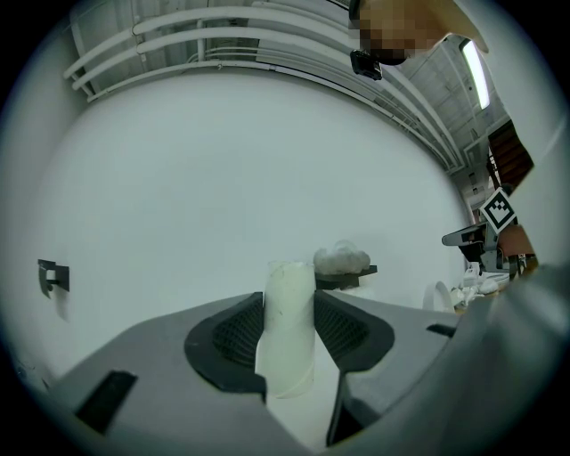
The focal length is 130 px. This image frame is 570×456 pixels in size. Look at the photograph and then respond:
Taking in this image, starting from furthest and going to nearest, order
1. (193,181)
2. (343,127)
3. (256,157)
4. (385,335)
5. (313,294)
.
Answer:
(343,127) > (256,157) > (193,181) > (313,294) > (385,335)

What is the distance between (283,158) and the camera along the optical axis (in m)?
0.47

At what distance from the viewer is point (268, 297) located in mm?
107

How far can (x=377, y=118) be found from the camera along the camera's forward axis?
0.99 meters

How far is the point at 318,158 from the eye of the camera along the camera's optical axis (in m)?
0.52

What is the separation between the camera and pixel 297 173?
46.6cm

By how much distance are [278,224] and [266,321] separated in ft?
1.00

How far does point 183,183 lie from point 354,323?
0.50m

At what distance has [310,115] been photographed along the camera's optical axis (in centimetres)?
62.4

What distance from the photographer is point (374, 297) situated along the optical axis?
0.41 meters

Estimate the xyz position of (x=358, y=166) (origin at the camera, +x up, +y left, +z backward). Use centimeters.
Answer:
(29.6, -35.1, -58.4)

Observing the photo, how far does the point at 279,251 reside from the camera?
0.37 metres

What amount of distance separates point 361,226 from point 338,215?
10.8 centimetres

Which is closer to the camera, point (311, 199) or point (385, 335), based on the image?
point (385, 335)

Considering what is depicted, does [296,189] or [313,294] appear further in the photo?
[296,189]

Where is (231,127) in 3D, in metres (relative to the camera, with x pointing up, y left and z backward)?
(0.404, 0.230, -0.456)

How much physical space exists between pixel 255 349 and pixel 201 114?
796mm

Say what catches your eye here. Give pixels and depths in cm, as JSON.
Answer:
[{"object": "bare cardboard tube", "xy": [288, 325], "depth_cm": 9.7}]
